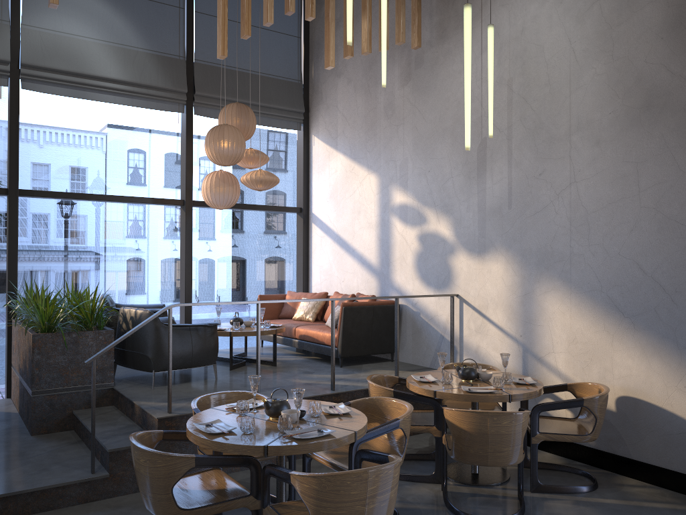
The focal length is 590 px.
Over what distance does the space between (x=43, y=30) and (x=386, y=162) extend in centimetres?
437

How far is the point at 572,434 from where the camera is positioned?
4.50 meters

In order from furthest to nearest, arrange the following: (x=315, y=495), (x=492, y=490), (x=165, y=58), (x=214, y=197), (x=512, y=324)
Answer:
(x=165, y=58), (x=214, y=197), (x=512, y=324), (x=492, y=490), (x=315, y=495)

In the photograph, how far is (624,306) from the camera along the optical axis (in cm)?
484

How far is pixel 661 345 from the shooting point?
4591mm

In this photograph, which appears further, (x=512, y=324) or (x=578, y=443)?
(x=512, y=324)

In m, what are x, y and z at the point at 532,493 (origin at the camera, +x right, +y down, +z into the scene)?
(1.41, 1.76, 4.43)

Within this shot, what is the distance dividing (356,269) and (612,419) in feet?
12.7

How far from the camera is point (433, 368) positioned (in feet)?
22.0

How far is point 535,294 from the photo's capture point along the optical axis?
5.56 metres

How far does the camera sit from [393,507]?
9.55ft

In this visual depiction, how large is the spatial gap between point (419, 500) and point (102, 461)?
2.39m

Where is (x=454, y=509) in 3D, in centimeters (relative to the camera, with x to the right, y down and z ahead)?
(76, 172, 406)

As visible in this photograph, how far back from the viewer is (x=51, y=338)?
17.6 ft

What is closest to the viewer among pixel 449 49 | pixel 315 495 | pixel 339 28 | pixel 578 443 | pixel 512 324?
pixel 315 495

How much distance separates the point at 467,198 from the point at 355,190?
6.85 ft

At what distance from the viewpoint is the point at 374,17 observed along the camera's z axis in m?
7.69

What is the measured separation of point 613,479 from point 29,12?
775cm

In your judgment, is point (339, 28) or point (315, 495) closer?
point (315, 495)

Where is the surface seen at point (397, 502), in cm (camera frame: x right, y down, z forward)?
(39, 176, 426)

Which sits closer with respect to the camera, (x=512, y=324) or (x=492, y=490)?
(x=492, y=490)

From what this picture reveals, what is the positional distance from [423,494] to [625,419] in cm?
181

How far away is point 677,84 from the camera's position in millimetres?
4510
